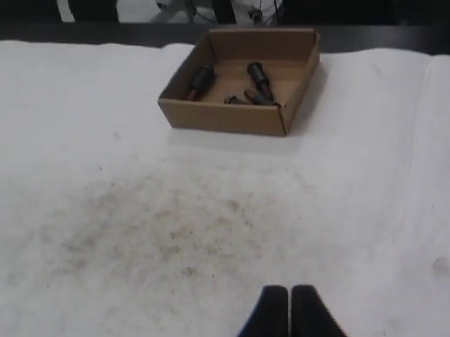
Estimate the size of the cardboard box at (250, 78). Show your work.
Physical size ≈ 16.7 cm
Edges: (175, 73), (308, 83)
Size in pixels = √((308 − 175)² + (83 − 73)²) = 133 px
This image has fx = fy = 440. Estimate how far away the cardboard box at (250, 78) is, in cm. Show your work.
Depth = focal length × physical size ÷ size in pixels = 440 × 16.7 ÷ 133 = 55.2 cm
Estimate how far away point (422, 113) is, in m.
0.483
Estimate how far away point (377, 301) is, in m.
0.352
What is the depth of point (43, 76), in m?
0.684
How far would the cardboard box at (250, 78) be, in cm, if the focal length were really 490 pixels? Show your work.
Depth = focal length × physical size ÷ size in pixels = 490 × 16.7 ÷ 133 = 61.5 cm
